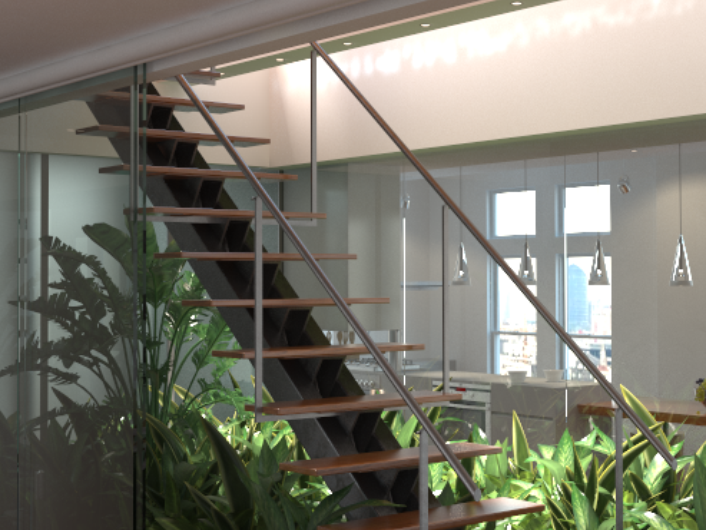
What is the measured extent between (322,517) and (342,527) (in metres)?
0.21

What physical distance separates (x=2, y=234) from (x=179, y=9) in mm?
1786

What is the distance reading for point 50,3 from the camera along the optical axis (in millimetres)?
3534

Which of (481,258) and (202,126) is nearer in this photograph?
(481,258)

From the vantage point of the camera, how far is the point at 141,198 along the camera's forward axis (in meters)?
4.21

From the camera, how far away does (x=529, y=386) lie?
618 centimetres

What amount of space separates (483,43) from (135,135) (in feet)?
8.37

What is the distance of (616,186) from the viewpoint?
18.8 feet

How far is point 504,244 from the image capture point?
6.32m

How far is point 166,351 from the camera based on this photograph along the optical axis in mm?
7402

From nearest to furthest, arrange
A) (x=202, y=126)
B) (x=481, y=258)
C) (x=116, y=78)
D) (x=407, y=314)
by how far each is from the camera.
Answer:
(x=116, y=78), (x=481, y=258), (x=407, y=314), (x=202, y=126)

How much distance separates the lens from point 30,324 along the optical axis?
15.8 ft

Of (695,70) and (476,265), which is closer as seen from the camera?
(695,70)

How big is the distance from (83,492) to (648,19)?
9.94 feet

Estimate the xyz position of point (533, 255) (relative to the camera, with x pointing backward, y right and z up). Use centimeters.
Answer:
(-616, 88, 5)

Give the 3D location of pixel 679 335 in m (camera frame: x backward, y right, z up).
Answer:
(-5.46, 1.42, -0.31)

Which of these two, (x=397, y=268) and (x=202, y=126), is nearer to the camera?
(x=397, y=268)

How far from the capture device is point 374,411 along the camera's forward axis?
4.22 metres

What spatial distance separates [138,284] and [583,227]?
8.08ft

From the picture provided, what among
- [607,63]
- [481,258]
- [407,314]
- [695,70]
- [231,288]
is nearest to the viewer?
[231,288]

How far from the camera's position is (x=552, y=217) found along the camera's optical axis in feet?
19.9

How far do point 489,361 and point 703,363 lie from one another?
1.33m

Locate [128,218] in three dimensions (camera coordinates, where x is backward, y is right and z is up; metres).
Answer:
(-4.21, -0.74, 0.15)
